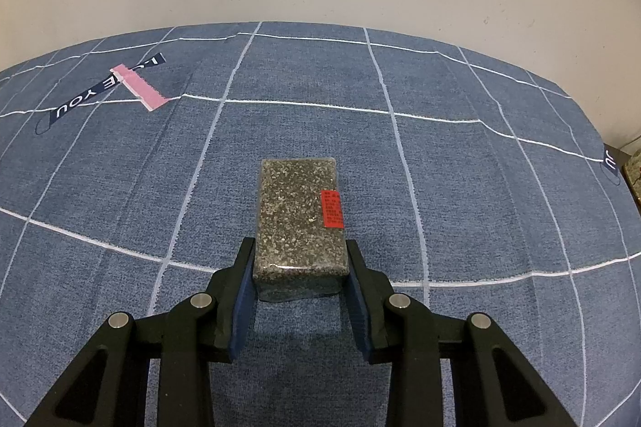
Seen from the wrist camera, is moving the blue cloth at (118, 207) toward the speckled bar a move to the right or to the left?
right
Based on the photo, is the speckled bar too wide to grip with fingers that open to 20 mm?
yes
